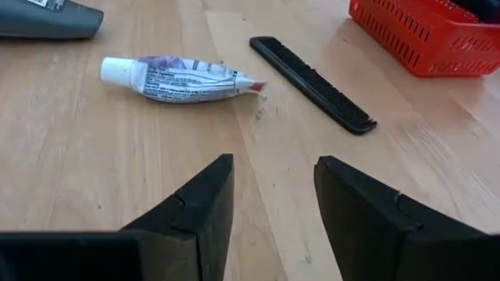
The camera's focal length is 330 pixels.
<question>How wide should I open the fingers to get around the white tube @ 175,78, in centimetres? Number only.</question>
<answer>2.7</answer>
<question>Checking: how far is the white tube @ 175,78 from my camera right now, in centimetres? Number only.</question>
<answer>19.6</answer>
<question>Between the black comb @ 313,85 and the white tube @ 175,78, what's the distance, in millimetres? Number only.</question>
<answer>101</answer>
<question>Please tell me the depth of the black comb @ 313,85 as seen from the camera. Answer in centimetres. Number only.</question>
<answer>23.7</answer>
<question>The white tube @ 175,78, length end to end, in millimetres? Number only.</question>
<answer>92</answer>
